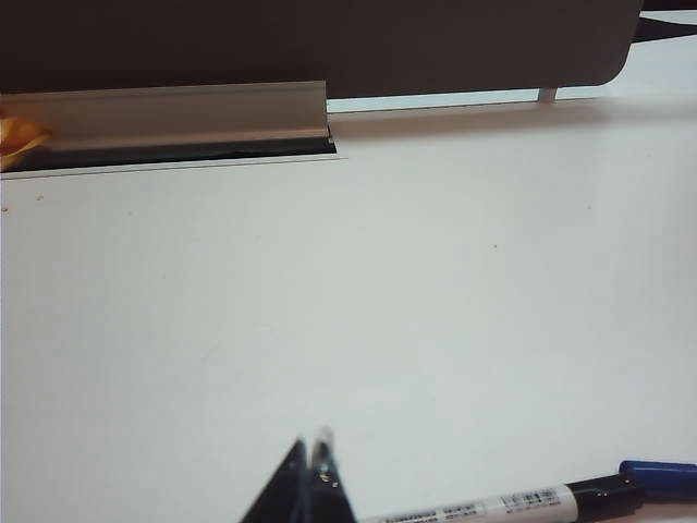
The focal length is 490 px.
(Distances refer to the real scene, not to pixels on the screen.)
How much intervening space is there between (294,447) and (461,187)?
1.048 ft

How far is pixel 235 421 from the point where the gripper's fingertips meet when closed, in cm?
17.8

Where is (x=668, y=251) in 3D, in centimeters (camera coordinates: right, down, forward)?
(24.3, -0.9, 39.0)

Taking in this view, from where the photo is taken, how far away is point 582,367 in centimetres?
28.7

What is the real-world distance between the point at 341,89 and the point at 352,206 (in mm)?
250

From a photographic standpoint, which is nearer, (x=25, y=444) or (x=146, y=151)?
(x=25, y=444)

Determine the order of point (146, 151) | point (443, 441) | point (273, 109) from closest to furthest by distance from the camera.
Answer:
point (443, 441), point (146, 151), point (273, 109)

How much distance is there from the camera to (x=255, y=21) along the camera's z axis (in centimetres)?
57.1

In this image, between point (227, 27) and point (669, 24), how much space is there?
1.138 meters

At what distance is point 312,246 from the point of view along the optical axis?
1.307 ft

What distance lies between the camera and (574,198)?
0.465 meters

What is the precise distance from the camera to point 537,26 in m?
0.629

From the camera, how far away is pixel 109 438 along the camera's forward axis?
0.251 m

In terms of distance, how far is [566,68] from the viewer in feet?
2.199

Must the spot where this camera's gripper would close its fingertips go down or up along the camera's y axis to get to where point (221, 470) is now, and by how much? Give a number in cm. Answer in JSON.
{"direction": "down", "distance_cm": 6.0}

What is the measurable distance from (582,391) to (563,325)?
0.056 meters

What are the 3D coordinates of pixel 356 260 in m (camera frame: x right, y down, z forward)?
(-0.001, -0.001, 0.381)

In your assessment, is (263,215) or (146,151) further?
(146,151)

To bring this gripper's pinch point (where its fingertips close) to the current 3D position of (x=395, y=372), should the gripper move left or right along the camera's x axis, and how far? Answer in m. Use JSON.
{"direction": "right", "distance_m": 0.031}

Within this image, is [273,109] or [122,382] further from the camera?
[273,109]

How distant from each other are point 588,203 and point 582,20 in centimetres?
31.9

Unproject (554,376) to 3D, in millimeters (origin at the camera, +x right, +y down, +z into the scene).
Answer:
(112, 65, 282)

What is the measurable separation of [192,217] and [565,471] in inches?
13.74

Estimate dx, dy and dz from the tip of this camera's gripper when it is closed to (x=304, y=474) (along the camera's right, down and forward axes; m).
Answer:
(-0.016, 0.062, 0.139)

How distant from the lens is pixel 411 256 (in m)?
0.385

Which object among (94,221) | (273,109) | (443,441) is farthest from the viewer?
(273,109)

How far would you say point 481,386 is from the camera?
277mm
